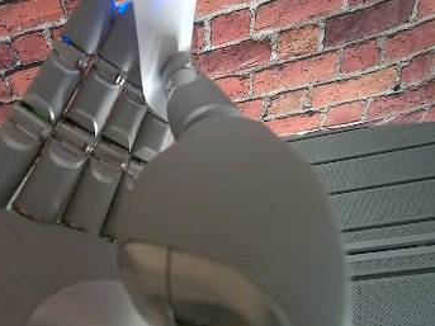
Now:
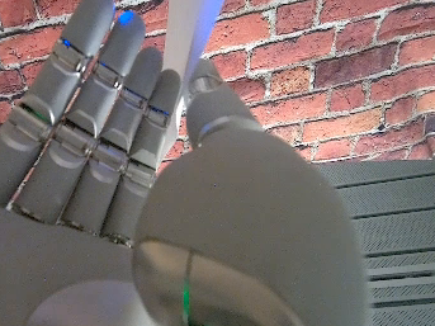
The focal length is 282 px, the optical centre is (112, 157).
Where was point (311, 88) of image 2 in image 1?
[321, 47]
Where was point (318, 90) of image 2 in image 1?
[329, 50]
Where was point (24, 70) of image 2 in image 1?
[15, 43]
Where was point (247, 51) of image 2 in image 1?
[252, 10]
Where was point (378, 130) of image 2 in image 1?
[393, 90]
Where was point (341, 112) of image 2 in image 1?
[354, 72]
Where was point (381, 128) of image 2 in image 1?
[396, 89]
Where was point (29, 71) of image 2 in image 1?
[21, 44]
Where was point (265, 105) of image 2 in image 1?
[271, 69]
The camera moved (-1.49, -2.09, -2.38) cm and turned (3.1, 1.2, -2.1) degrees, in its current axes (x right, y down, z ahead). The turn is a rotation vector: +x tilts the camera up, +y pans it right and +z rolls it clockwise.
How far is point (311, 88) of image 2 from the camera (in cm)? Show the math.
Match in image 1: (321, 47)
Lens distortion: small, but non-square pixels can throw off triangulation
Depth by eye ≈ 66.8 cm
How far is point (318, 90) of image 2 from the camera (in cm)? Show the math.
Match in image 1: (329, 50)
Lens distortion: small, but non-square pixels can throw off triangulation
Depth by eye ≈ 67.1 cm
